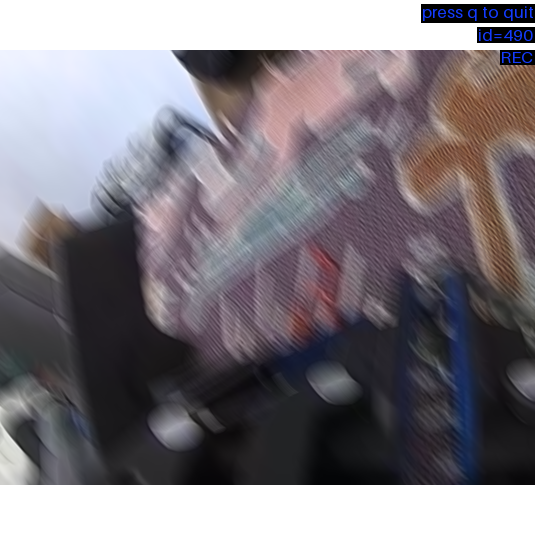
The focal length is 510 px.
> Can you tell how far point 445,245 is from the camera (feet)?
~0.8 feet
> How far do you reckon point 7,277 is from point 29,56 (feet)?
~4.7 feet
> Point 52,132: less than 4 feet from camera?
no
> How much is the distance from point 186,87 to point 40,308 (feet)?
~6.0 feet
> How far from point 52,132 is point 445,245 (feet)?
~7.6 feet
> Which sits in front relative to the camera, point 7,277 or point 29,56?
point 29,56
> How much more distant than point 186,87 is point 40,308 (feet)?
~3.5 feet
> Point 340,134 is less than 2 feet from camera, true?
yes
